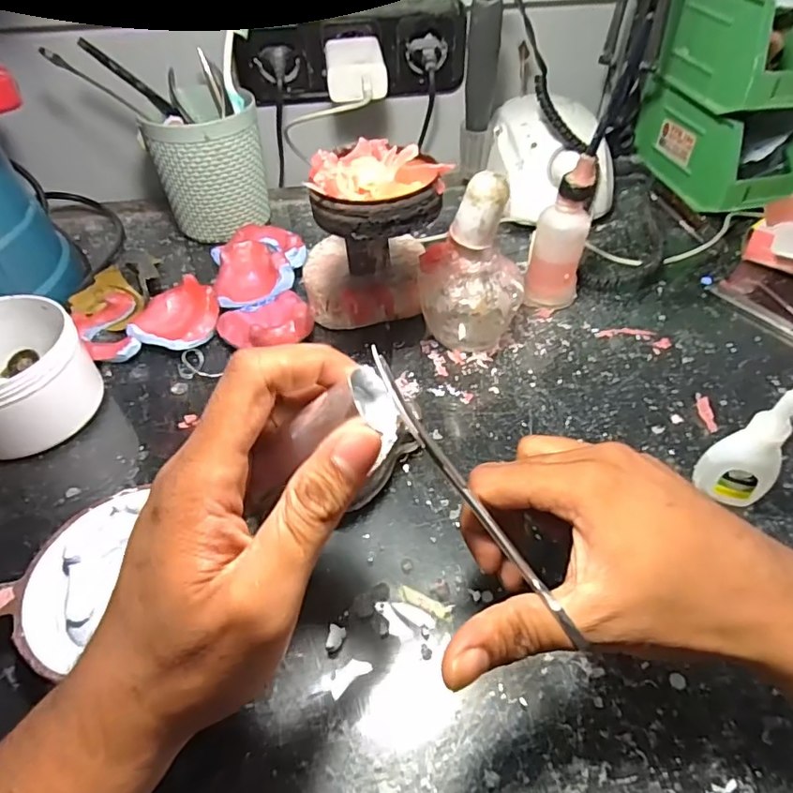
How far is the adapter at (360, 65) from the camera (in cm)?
49.7
